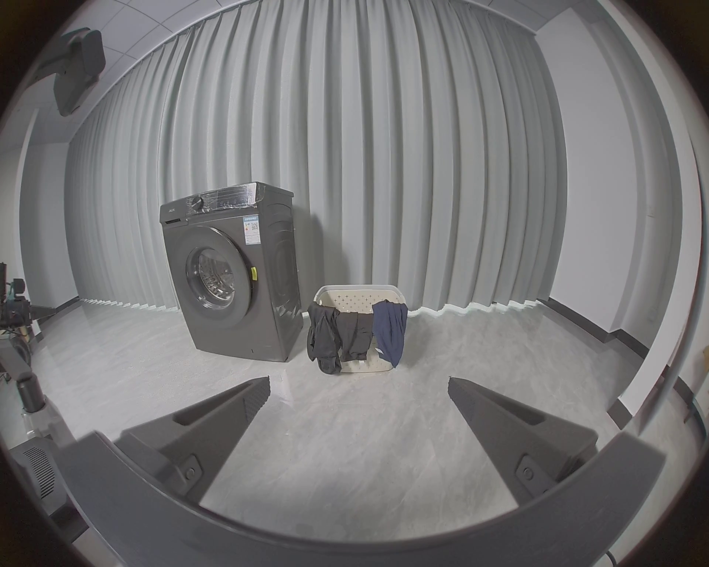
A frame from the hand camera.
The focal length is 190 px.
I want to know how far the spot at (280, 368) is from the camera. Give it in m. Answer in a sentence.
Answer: The estimated depth of the spot at (280, 368) from the camera is 0.880 meters.
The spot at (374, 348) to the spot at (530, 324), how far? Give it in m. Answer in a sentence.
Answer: The estimated distance from the spot at (530, 324) to the spot at (374, 348) is 1.320 meters.
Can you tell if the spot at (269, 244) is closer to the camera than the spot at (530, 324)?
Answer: yes
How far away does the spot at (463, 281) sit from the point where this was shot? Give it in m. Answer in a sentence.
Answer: The distance from the camera to the spot at (463, 281) is 1.337 meters.
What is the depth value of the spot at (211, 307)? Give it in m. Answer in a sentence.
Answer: The camera depth at the spot at (211, 307) is 0.800 meters.
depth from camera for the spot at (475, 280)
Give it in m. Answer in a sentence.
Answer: Along the camera's viewing axis, the spot at (475, 280) is 1.338 meters out.
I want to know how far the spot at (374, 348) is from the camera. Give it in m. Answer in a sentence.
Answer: The range from the camera to the spot at (374, 348) is 0.778 meters.
